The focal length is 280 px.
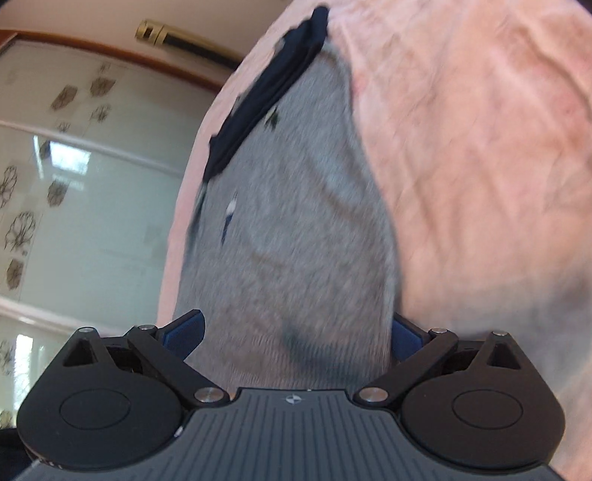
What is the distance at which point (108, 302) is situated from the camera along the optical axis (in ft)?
2.676

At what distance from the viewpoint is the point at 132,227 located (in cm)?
97.2

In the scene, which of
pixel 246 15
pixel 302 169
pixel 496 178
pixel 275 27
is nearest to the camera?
pixel 496 178

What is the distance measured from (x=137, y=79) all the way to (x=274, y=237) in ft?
5.425

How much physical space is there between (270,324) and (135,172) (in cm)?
113.6

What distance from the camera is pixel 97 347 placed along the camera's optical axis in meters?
0.066

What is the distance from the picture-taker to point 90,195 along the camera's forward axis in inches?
35.14

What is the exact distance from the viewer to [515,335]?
8.2 centimetres

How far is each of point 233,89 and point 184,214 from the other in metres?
0.365

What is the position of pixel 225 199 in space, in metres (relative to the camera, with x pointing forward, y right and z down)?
(0.425, -0.111, -0.065)

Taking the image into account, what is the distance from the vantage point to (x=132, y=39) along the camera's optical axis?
1127mm

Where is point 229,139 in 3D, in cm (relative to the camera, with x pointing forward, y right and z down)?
(45.5, -11.5, -17.5)

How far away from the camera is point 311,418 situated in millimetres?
49

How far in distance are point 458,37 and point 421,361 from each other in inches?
7.32

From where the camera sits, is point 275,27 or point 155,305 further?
point 155,305

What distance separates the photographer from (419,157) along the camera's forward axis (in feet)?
0.475

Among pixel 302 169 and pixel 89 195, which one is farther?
pixel 89 195

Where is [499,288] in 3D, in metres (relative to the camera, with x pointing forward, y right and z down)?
(0.093, 0.085, 0.019)

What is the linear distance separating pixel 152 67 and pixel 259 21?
719 millimetres

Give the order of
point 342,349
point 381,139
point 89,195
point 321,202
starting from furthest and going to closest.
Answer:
point 89,195 > point 321,202 > point 381,139 > point 342,349

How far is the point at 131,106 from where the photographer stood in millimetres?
1174

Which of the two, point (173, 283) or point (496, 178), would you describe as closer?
point (496, 178)

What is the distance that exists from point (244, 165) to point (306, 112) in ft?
0.477
